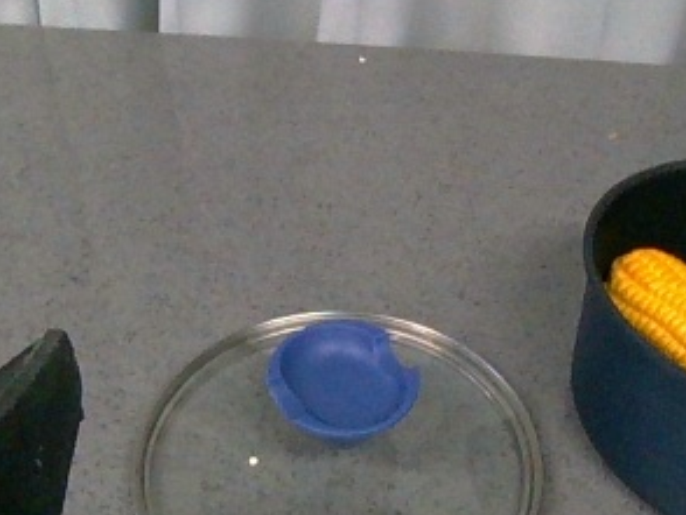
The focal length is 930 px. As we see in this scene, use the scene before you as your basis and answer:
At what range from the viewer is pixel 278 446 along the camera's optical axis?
404 millimetres

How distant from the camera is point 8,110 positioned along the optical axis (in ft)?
2.133

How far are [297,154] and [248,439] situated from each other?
242mm

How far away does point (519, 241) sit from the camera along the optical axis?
52.8 centimetres

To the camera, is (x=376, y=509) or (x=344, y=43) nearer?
(x=376, y=509)

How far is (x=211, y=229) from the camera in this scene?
1.748ft

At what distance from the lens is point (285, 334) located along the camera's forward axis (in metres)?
0.456

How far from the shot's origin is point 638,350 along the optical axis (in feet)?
1.134

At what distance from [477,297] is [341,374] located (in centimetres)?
13.1

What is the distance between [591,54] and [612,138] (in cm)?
12.8

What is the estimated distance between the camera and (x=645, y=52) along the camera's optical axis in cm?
71.5

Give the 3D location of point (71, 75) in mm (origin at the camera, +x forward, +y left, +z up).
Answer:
(696, 205, 138)

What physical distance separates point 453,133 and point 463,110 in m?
0.037

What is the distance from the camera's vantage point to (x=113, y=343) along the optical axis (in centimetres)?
45.8

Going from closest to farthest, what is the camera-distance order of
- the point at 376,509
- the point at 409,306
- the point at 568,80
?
the point at 376,509 → the point at 409,306 → the point at 568,80

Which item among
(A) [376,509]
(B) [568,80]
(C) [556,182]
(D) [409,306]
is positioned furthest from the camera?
(B) [568,80]

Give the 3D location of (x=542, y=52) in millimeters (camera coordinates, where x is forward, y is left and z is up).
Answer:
(725, -158, 163)

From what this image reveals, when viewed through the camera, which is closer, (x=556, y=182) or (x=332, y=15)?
(x=556, y=182)

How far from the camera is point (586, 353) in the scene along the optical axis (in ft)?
1.300

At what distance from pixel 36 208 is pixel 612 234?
0.329m

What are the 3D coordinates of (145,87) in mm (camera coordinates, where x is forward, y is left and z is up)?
(678, 144, 126)

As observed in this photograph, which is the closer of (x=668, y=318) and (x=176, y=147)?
(x=668, y=318)

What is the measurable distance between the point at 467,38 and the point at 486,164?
7.59 inches
